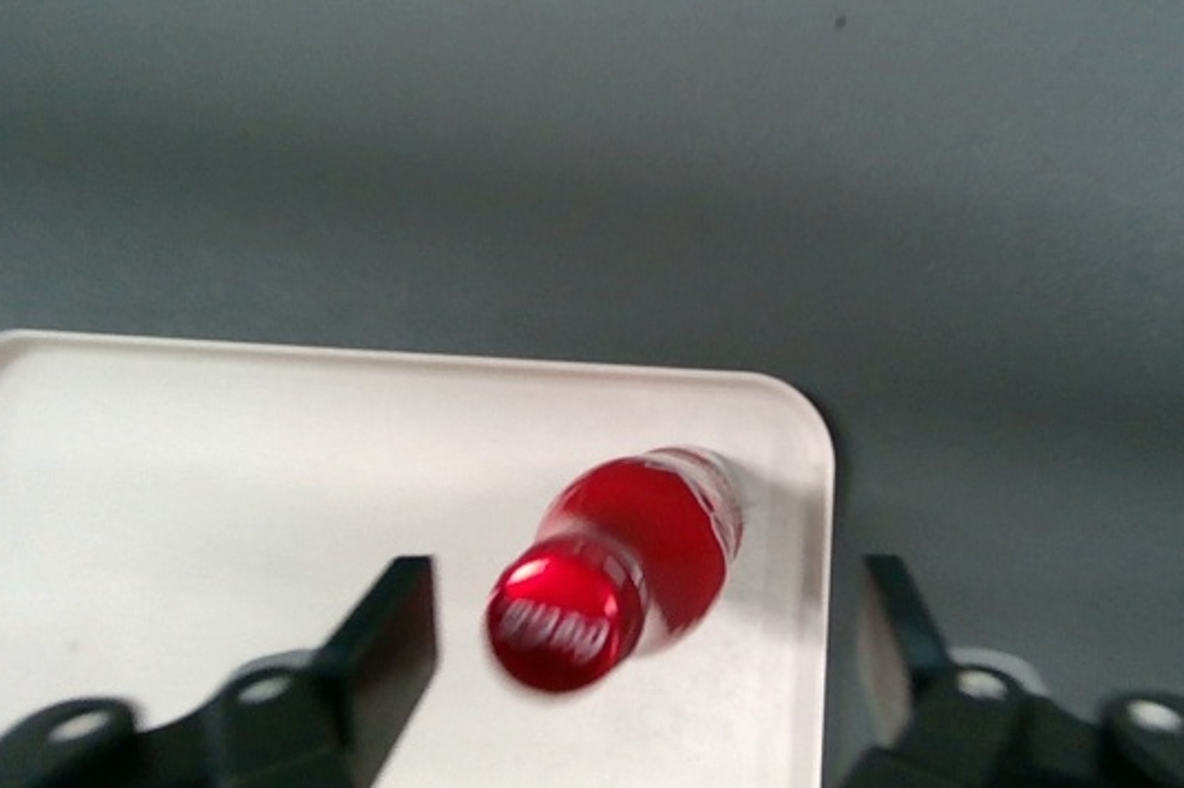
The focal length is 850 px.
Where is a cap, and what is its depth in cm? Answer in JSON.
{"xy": [564, 616], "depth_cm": 17.6}
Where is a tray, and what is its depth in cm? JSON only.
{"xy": [191, 506], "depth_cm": 34.7}
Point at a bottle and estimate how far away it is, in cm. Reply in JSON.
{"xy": [628, 557], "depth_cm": 19.5}
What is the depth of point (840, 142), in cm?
34.5
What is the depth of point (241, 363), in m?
0.35
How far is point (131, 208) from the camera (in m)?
0.36
